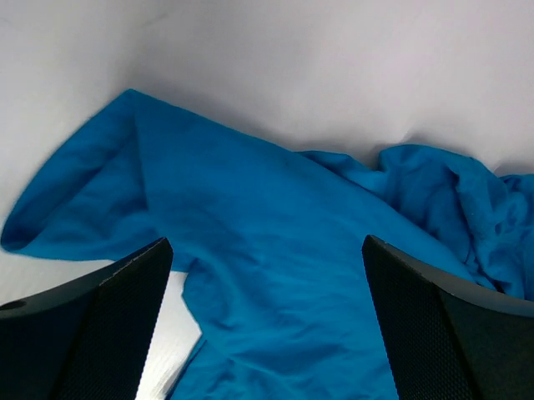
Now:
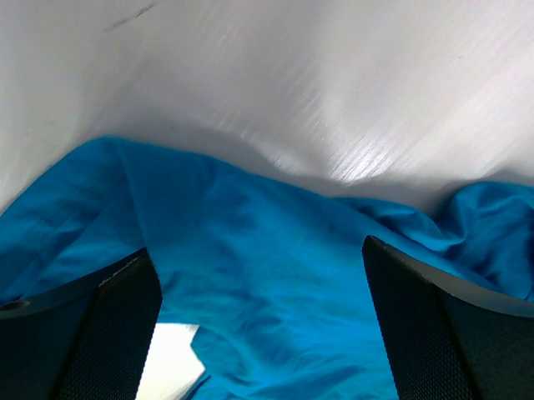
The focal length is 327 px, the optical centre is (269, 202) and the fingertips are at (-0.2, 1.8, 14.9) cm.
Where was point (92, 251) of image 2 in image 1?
[108, 186]
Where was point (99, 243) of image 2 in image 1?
[114, 178]
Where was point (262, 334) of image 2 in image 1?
[242, 270]
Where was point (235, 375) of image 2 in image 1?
[219, 320]
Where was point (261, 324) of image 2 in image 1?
[242, 263]
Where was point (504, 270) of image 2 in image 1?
[441, 227]
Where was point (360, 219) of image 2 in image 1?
[314, 167]
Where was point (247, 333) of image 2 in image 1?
[230, 270]
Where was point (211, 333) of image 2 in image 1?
[199, 276]
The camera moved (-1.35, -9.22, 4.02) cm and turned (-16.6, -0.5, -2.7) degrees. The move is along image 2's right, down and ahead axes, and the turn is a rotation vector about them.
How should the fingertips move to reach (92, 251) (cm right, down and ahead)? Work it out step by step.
Match in image 1: (108, 186)
Lens distortion: small
Without the rotation = (108, 186) rotated by (16.6, 0.5, 2.7) degrees = (105, 79)
Disparity in y = 79 − 251 = -172 px
Pixels from centre = 79 − 202 = -123 px
Depth = (focal length × move down − pixels from centre × move ahead) ÷ disparity = (327 × (-9.22) − (-123) × 4.02) ÷ (-172) = (-3014.94 − (-494.46)) ÷ (-172) = -2520.48 ÷ (-172) = 14.7 cm
Right of the camera = (x − centre x) × depth ÷ focal length = (92 − 269) × 14.7 ÷ 327 = -8.0 cm
Down from the camera = (y − centre y) × depth ÷ focal length = (251 − 202) × 14.7 ÷ 327 = 2.2 cm
From the fingertips = (right, down, depth) − fingertips = (-8.0, 2.2, 14.7) − (-0.2, 1.8, 14.9) = (-7.8, 0.4, -0.2) cm
Is that point where the fingertips would close? no
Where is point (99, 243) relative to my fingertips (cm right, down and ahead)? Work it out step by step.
Match in image 1: (114, 178)
Lens distortion: small
Without the rotation = (114, 178) rotated by (16.6, 0.5, 2.7) degrees = (110, 70)
Disparity in y = 70 − 243 = -173 px
Pixels from centre = 70 − 202 = -132 px
Depth = (focal length × move down − pixels from centre × move ahead) ÷ disparity = (327 × (-9.22) − (-132) × 4.02) ÷ (-173) = (-3014.94 − (-530.64)) ÷ (-173) = -2484.3 ÷ (-173) = 14.4 cm
Right of the camera = (x − centre x) × depth ÷ focal length = (99 − 269) × 14.4 ÷ 327 = -7.5 cm
Down from the camera = (y − centre y) × depth ÷ focal length = (243 − 202) × 14.4 ÷ 327 = 1.8 cm
From the fingertips = (right, down, depth) − fingertips = (-7.5, 1.8, 14.4) − (-0.2, 1.8, 14.9) = (-7.3, 0.0, -0.5) cm
Is that point where the fingertips would close? no
